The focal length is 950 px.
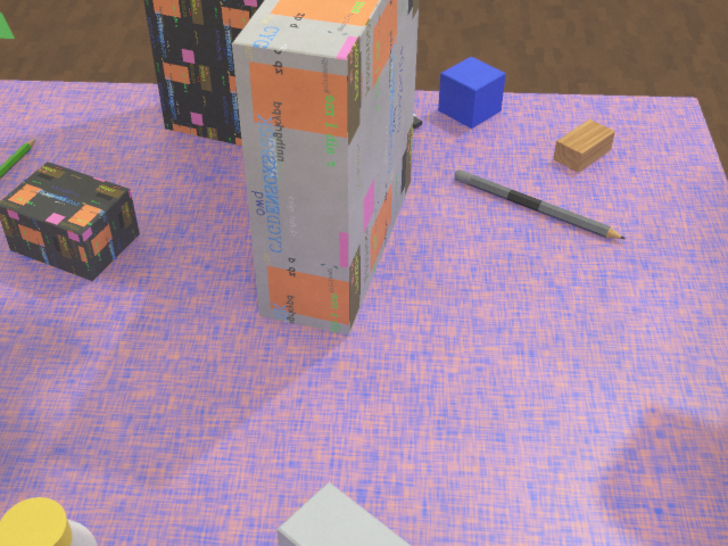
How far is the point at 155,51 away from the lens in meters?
0.758

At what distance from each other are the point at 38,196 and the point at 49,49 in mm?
2089

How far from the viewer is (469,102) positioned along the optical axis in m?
0.797

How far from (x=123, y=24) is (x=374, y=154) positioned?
2282 mm

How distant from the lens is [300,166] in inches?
21.62

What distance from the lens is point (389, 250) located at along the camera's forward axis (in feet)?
2.289

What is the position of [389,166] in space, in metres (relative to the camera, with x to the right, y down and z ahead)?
(0.018, -0.073, 0.657)

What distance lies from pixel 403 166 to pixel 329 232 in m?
0.150

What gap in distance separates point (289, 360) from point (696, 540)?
0.264m

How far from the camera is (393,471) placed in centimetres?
55.7

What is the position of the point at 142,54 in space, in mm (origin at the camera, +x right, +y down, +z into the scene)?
(-600, -594, 2566)

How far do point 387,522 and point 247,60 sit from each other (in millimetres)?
265

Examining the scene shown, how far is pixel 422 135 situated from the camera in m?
0.804

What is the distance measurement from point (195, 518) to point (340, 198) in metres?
0.200

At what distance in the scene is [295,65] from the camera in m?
0.504

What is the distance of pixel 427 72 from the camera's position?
2.497 m

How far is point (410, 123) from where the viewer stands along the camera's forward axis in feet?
2.300

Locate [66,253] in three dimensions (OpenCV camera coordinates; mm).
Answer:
(-209, -14, 663)
